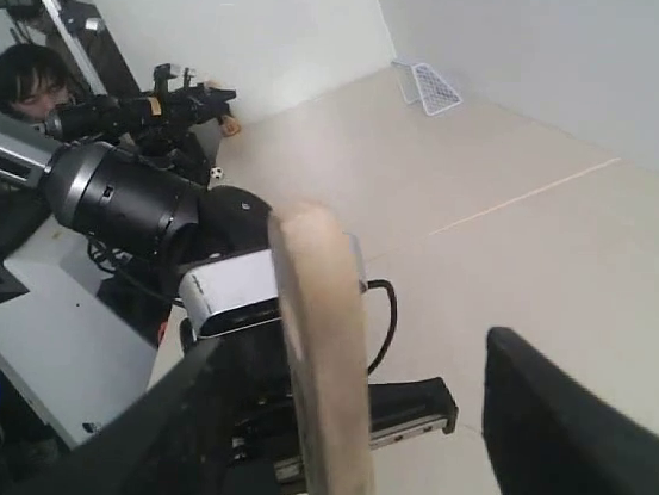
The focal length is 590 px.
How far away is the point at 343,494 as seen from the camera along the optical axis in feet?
0.37

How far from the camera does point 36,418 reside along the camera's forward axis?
1.45 meters

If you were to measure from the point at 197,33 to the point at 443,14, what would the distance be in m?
0.89

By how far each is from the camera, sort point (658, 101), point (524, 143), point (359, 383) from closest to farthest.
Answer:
1. point (359, 383)
2. point (658, 101)
3. point (524, 143)

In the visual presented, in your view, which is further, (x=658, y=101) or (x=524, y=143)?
(x=524, y=143)

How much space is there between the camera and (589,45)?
0.75 metres

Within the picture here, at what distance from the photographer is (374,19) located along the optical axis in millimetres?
1819

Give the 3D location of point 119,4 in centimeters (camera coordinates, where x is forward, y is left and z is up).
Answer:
(179.7, 64.3, 74.7)

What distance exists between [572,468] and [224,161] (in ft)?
5.24

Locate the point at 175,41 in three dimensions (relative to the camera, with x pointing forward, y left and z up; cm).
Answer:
(184.2, 48.4, 65.1)

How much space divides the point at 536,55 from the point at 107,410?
46.88 inches

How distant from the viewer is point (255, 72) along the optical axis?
1883mm

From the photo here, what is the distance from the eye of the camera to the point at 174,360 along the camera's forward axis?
0.79 meters

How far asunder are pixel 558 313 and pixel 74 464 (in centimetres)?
55.7

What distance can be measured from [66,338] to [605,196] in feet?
3.77

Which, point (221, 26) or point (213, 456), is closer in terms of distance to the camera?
point (213, 456)

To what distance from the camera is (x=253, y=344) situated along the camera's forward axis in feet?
0.94

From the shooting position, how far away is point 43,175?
1.138 ft

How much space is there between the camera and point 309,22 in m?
1.82

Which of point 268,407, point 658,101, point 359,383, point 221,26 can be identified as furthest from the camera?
point 221,26

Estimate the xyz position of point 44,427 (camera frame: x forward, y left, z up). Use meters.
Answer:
(1.456, 0.674, -0.424)

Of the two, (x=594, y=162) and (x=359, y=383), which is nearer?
(x=359, y=383)

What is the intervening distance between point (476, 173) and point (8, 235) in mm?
1003
